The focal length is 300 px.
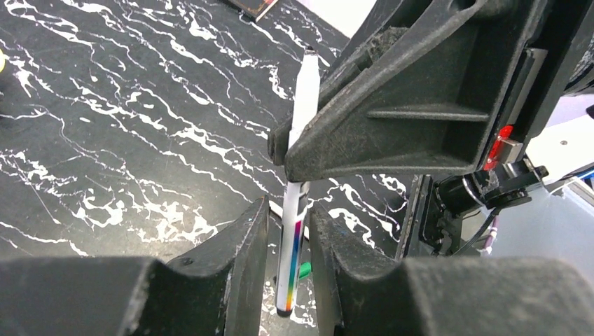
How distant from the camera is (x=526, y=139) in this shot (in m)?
0.123

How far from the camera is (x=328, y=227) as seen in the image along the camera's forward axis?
0.341ft

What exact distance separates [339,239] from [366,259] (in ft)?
0.059

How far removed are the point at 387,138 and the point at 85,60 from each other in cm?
39.4

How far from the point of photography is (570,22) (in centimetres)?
10.3

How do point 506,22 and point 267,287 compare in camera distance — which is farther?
point 267,287

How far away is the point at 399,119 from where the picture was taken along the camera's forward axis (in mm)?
115

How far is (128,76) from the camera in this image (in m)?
0.374

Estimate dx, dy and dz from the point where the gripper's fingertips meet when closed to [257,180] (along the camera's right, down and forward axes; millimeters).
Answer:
(-41, -7, 231)

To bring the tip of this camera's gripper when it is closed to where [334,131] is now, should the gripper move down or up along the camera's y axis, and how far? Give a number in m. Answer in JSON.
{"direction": "up", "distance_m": 0.033}

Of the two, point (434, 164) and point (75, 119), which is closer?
point (434, 164)

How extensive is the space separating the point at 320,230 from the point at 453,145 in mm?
70

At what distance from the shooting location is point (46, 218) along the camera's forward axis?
0.274 m

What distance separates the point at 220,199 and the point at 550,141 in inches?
15.86

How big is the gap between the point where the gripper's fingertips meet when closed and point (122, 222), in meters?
0.224

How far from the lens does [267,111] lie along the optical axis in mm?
438

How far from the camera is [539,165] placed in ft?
1.208

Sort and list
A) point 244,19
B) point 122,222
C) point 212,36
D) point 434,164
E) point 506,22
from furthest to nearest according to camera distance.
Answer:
point 244,19, point 212,36, point 122,222, point 434,164, point 506,22

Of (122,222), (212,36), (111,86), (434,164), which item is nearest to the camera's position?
(434,164)

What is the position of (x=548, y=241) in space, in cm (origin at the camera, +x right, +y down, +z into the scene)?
(49.4, 13.5, 57.5)

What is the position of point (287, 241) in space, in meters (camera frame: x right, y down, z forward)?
(-0.002, 0.029, 0.122)

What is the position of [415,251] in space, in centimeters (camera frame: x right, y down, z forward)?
(17.6, 11.5, 42.9)

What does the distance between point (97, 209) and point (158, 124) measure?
11.9 cm

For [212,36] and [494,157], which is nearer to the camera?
[494,157]

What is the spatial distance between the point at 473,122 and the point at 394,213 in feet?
1.142

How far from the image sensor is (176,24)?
444 mm

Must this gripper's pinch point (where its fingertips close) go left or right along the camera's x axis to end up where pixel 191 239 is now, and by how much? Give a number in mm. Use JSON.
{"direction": "left", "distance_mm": 103}
